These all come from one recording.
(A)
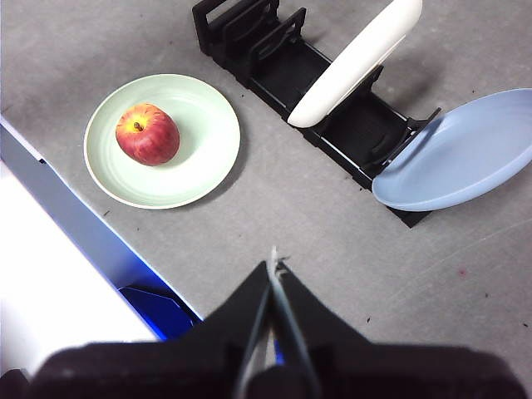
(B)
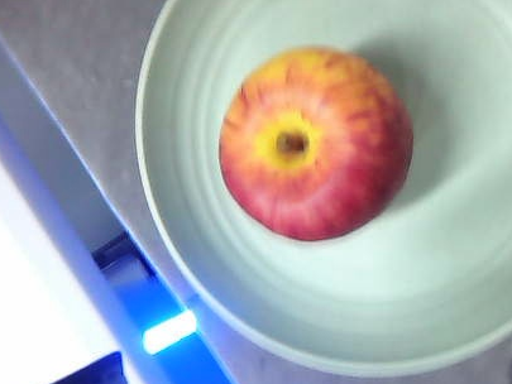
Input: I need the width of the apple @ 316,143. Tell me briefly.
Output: I'd estimate 6.8 centimeters.
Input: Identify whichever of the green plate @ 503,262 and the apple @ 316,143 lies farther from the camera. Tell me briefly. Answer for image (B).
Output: The green plate, by depth.
